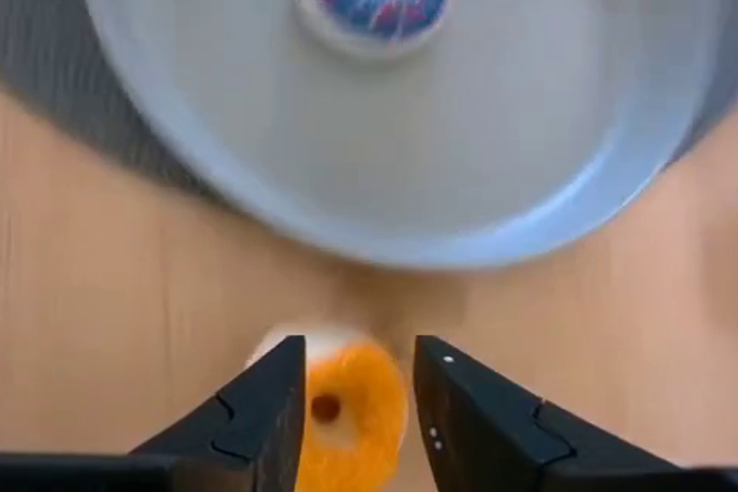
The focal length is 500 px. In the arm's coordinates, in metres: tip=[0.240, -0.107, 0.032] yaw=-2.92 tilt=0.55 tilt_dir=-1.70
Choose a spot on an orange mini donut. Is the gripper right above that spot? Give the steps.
Orange mini donut: pixel (348, 422)
Where the gripper would land: (326, 359)
Error right in the image ≈ 0.007 m
Error up in the image ≈ -0.016 m
Image right, in the arm's axes = (cos(yaw), sin(yaw)) = (cos(-2.92), sin(-2.92)) = (-0.976, -0.220)
Image up, in the arm's axes = (-sin(yaw), cos(yaw)) = (0.220, -0.976)
Move = error right * image right + error up * image up = 0.007 * (-0.976, -0.220) + (-0.016) * (0.220, -0.976) = (-0.010, 0.014) m
Target = tip + move = (0.240, -0.107) + (-0.010, 0.014) = (0.230, -0.093) m
Distance to move = sqrt((-0.010)^2 + 0.014^2) = 0.017 m
Lined up (within 0.02 m)? 0.017 < 0.02, so yes
